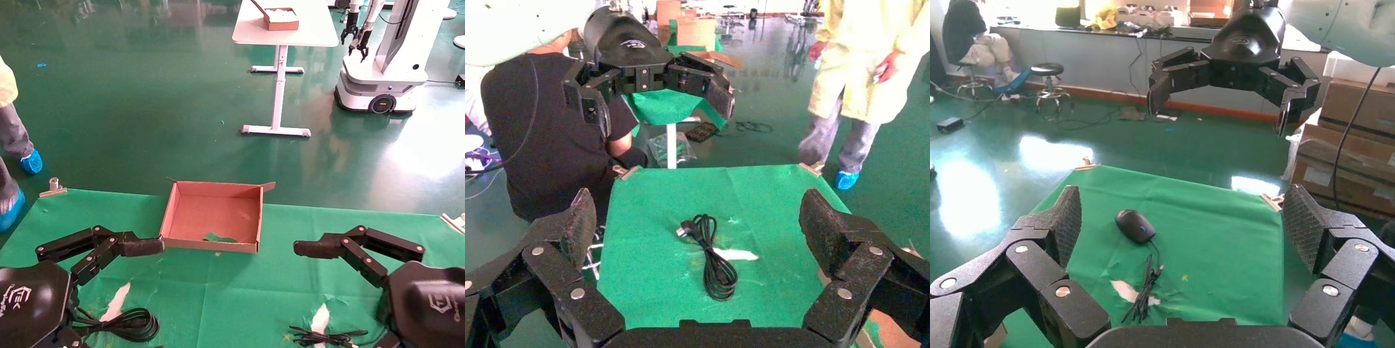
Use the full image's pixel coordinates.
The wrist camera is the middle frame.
Question: Need depth of the surface at x=728, y=208 from the camera. Report lengths in millimeters. Number only.
Answer: 807

Question: So how far away from us is the surface at x=767, y=109 in this picture, in millimeters? Number only.
Answer: 3243

Question: Note to self: check how much farther the surface at x=741, y=114 is from the camera than the surface at x=918, y=201. Report lengths in millimeters. Number only.
Answer: 1100

Question: I'm trying to tell which is farther from the camera, the surface at x=586, y=130 or the surface at x=734, y=210.
Answer: surface at x=586, y=130

Question: Find the distance between the surface at x=538, y=143 and the camera. Report lengths in millimeters. Number only.
Answer: 909

